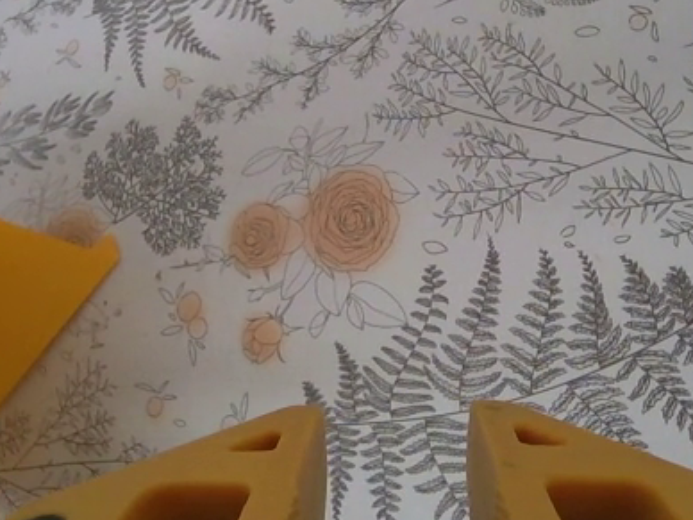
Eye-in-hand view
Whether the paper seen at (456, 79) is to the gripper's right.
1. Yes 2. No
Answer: 1
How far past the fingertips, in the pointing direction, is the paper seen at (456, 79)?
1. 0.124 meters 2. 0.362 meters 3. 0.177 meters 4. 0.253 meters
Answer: 3
